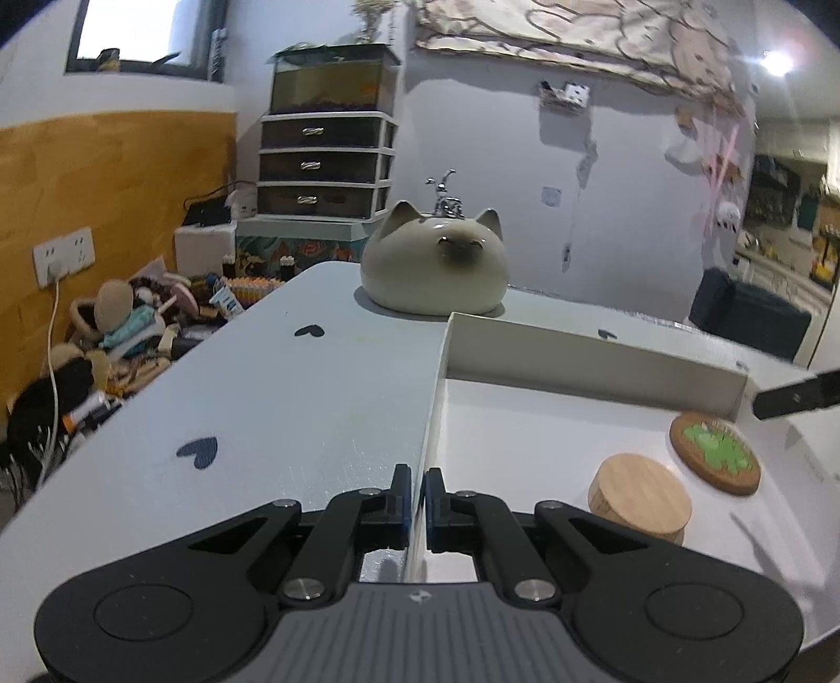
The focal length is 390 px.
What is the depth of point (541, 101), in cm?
85.1
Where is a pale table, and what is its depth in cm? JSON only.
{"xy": [294, 399], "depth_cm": 27.7}
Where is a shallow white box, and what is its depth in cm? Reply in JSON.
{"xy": [593, 362], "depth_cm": 30.8}
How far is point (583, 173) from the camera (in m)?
0.944
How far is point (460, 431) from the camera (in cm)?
26.2
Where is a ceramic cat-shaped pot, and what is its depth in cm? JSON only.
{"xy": [432, 262], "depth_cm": 39.8}
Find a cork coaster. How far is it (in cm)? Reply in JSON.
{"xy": [714, 451], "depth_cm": 24.9}
